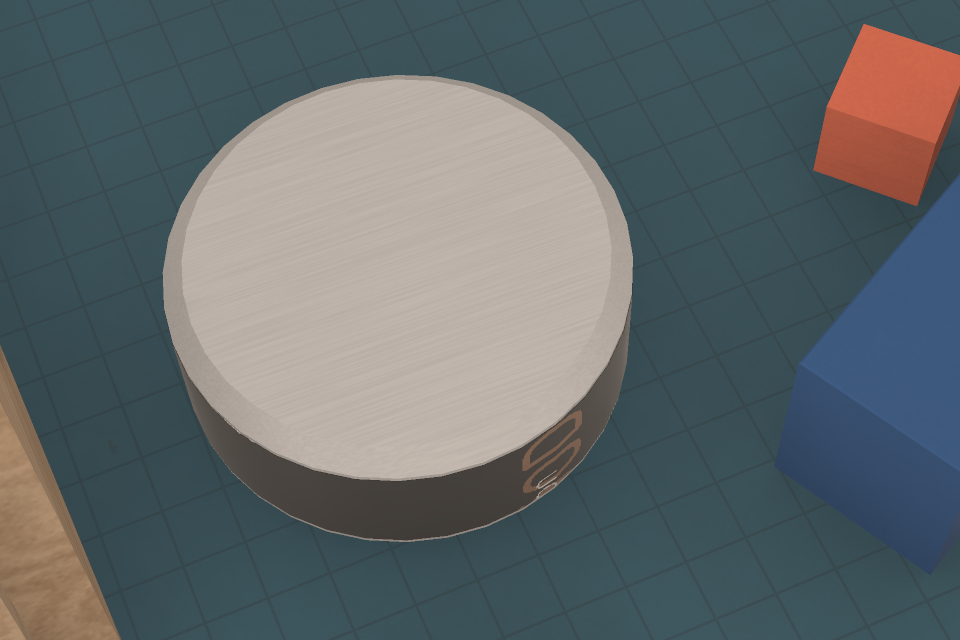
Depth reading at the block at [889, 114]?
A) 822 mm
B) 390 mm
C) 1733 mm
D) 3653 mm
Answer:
B) 390 mm
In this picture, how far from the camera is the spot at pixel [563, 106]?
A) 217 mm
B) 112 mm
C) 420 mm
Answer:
C) 420 mm
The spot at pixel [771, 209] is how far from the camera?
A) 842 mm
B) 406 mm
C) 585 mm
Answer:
B) 406 mm
